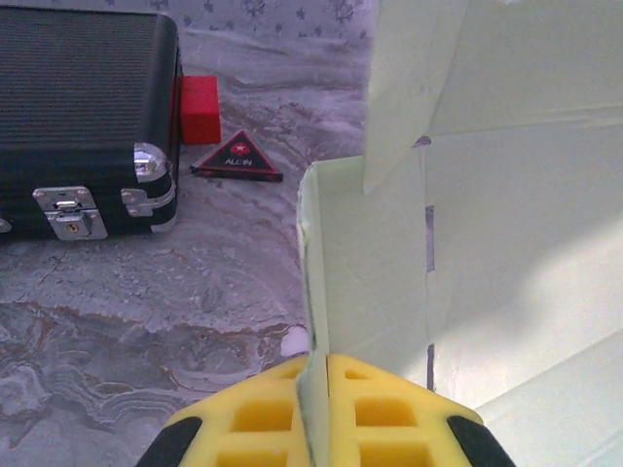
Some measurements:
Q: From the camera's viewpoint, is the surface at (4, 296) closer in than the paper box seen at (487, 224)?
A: Nope.
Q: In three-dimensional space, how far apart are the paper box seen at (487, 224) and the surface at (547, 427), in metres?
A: Looks like 0.119 m.
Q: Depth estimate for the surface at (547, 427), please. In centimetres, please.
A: 18.1 cm from the camera.
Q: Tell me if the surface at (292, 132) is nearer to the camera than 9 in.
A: Nope.
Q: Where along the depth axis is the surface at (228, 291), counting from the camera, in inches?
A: About 9.0 in.
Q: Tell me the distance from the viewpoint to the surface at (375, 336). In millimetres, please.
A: Looks like 109 mm.
